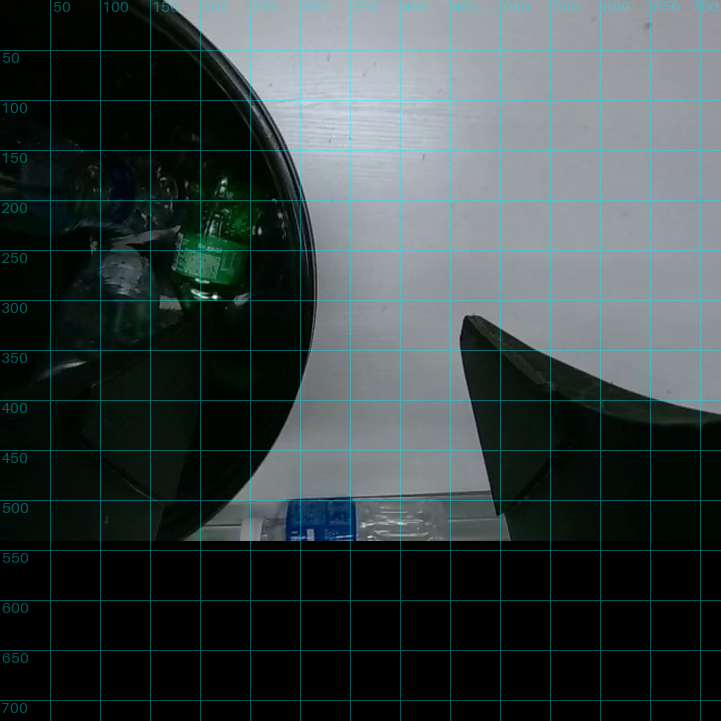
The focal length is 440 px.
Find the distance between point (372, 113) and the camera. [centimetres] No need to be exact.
41
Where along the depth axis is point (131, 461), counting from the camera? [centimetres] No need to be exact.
10
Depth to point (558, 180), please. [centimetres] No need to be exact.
43
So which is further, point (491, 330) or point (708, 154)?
point (708, 154)
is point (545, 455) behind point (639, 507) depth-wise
yes
